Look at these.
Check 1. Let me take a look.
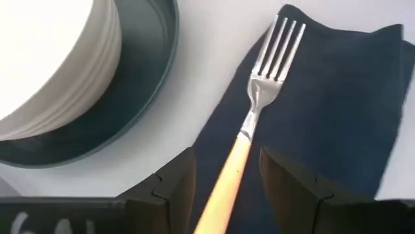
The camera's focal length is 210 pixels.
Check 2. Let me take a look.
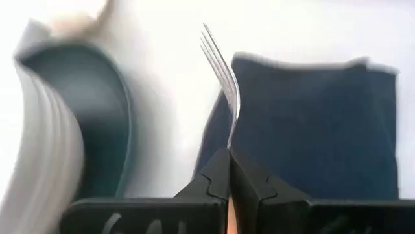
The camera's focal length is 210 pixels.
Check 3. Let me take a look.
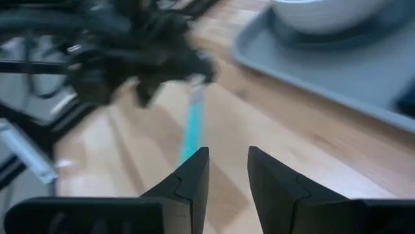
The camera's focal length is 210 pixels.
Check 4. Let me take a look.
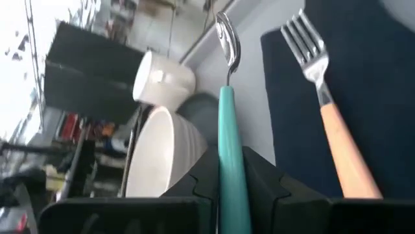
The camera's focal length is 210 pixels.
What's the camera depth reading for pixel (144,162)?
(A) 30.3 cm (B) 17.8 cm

(A)

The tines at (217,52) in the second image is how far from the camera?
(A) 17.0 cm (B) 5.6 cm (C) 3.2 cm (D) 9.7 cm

(A)

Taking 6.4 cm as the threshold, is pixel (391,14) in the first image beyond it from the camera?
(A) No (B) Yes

(B)

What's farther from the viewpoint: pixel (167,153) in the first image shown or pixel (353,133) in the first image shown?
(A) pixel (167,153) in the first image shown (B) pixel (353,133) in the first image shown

(A)

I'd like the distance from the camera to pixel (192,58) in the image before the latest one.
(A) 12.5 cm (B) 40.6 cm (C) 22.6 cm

(C)

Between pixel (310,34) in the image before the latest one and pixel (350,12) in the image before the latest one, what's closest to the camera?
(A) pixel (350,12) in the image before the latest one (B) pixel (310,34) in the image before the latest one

(A)

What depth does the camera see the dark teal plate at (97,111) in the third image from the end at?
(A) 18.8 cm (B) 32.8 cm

(A)

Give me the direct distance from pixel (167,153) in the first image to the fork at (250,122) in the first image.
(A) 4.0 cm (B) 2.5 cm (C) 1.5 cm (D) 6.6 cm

(D)

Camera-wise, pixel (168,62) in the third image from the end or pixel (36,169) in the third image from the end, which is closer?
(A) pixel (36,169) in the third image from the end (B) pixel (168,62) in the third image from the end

(A)

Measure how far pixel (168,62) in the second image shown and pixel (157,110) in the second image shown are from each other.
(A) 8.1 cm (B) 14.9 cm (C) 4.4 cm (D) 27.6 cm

(C)

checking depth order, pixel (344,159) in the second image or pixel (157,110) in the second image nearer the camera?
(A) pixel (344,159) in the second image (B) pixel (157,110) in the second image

(A)

